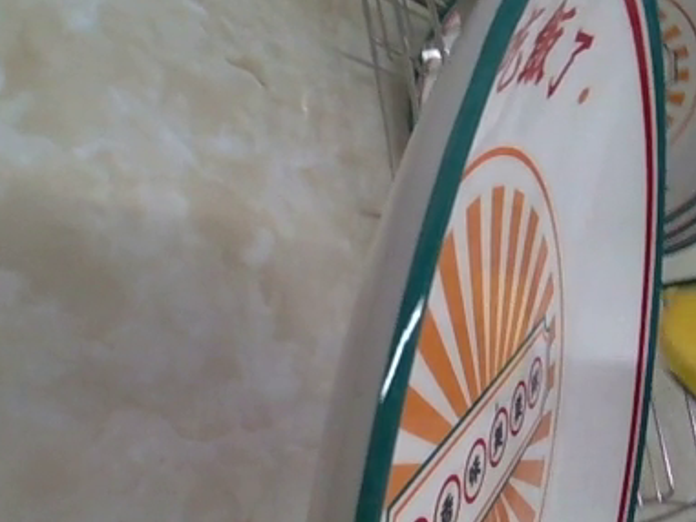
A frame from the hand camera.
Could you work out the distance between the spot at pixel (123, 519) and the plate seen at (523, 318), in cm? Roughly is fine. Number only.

19

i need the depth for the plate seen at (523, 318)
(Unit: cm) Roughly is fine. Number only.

16

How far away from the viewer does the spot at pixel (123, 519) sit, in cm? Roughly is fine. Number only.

27

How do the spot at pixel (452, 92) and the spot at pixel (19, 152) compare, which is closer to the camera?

spot at pixel (452, 92)

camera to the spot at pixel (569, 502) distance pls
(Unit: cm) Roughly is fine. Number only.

20

